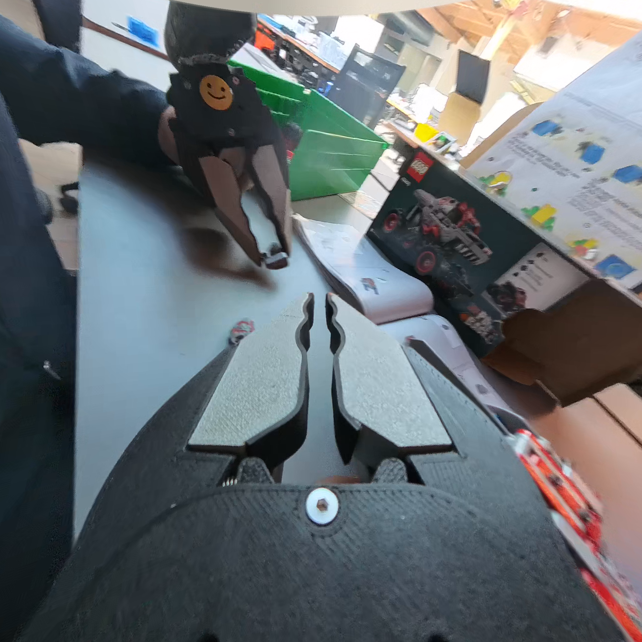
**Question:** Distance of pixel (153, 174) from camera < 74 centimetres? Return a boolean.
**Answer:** True

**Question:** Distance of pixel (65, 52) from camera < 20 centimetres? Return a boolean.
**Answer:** False

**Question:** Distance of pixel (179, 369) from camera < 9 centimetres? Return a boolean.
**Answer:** False

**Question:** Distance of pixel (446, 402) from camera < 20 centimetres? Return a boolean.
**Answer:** True

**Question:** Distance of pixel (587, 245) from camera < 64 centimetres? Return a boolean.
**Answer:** True

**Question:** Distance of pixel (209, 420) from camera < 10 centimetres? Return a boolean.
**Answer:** True

